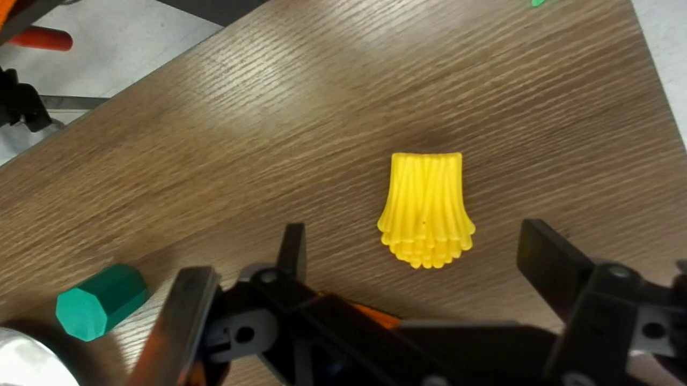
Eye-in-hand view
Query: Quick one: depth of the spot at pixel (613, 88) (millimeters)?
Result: 212 mm
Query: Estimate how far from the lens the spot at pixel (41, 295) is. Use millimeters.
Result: 317 mm
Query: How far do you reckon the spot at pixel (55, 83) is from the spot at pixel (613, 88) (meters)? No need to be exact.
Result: 1.24 m
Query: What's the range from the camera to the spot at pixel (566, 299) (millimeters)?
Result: 129 mm
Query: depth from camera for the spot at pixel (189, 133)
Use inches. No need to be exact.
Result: 10 in
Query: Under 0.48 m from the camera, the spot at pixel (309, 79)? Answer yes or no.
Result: yes
